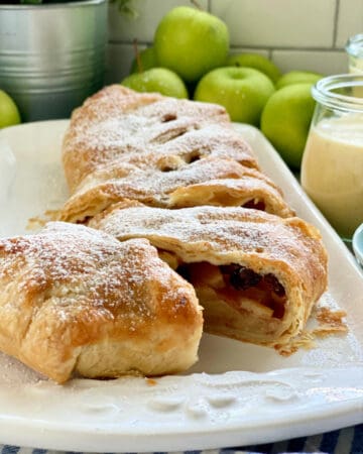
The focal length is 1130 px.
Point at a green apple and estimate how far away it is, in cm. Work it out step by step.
Position in the image: (288, 121)
Opposite edges: (287, 164), (292, 84)
Size in pixels = √((292 − 287)² + (164 − 84)²) = 80 px
True size ≈ 7.3 cm
Depth = focal length × true size ÷ size in pixels = 1130 × 7.3 ÷ 80 = 103.1 cm
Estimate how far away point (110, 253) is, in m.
0.712
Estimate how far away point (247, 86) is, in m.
1.072
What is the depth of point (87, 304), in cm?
67.7
